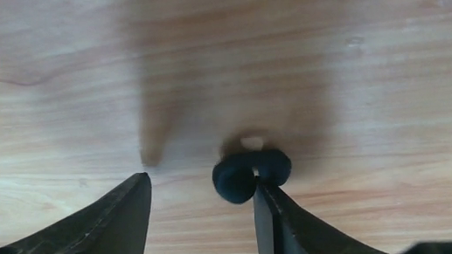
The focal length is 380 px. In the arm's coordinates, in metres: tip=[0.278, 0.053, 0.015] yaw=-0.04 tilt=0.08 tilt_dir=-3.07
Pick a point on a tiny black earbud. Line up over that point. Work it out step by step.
Tiny black earbud: pixel (249, 172)
Spot straight below the gripper: (201, 173)
Error right in the image ≈ 0.019 m
Error up in the image ≈ 0.011 m
Image right, in the arm's axes = (cos(yaw), sin(yaw)) = (cos(-0.04), sin(-0.04)) = (0.999, -0.040)
Image up, in the arm's axes = (-sin(yaw), cos(yaw)) = (0.040, 0.999)
Move = error right · image right + error up · image up = 0.019 · (0.999, -0.040) + 0.011 · (0.040, 0.999) = (0.019, 0.010) m
Target = tip + move = (0.278, 0.053) + (0.019, 0.010) = (0.297, 0.063) m
Distance to move = √(0.019² + 0.010²) = 0.021 m
Already lined up (within 0.02 m)? 0.021 ≥ 0.02, so no
